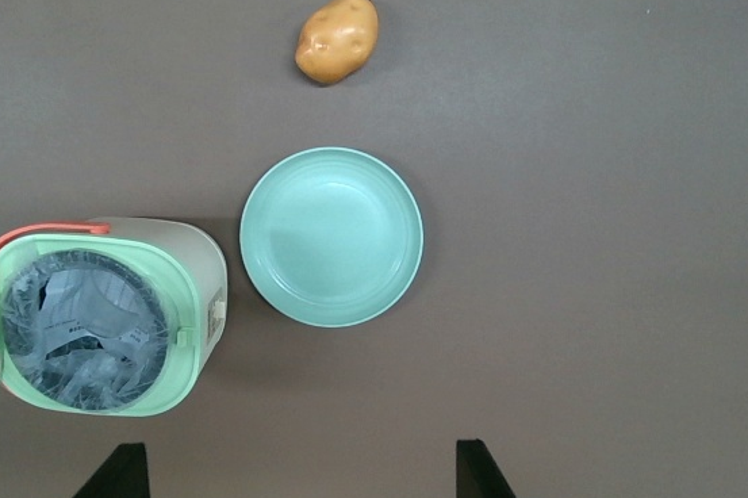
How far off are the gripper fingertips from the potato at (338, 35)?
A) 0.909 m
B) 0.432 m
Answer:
B) 0.432 m
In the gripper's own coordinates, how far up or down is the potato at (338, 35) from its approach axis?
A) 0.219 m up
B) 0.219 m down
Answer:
A) 0.219 m up
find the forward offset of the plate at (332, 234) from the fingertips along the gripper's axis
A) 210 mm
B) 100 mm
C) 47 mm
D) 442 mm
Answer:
D) 442 mm
